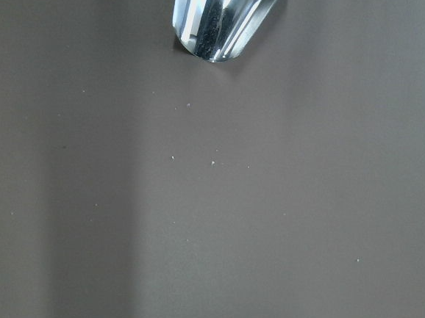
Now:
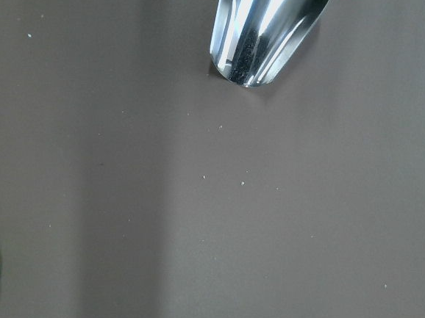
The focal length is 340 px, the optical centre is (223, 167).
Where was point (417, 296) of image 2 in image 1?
[388, 268]
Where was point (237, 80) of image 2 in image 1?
[204, 55]
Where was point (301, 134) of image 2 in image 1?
[271, 110]
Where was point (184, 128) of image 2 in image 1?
[150, 107]
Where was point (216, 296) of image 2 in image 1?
[190, 277]
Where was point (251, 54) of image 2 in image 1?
[217, 27]
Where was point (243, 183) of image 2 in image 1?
[213, 162]
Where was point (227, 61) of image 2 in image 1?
[191, 36]
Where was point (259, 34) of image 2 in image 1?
[225, 6]
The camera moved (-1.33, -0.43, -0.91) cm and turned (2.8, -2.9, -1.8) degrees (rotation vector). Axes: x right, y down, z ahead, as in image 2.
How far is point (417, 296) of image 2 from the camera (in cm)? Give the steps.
Match in image 1: (388, 268)
Lens distortion: small
With the camera's turn undone = (388, 268) rotated by (-2.8, 2.9, 1.8) degrees = (409, 295)
Parallax in x = 409 − 417 = -8 px, too small to triangulate
Estimated depth ≈ 36.5 cm
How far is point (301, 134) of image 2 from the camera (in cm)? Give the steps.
Match in image 1: (271, 110)
Lens distortion: small
With the camera's turn undone = (271, 110) rotated by (-2.8, 2.9, 1.8) degrees = (290, 128)
Parallax in x = 290 − 301 = -11 px
Pixels from centre = 290 − 223 = 67 px
Depth = (focal length × move right − pixels from centre × move ahead) / parallax = (340 × (-1.33) − 67 × (-0.91)) / (-11) = (-452.2 − (-60.97)) / (-11) = -391.23 / (-11) = 35.6 cm
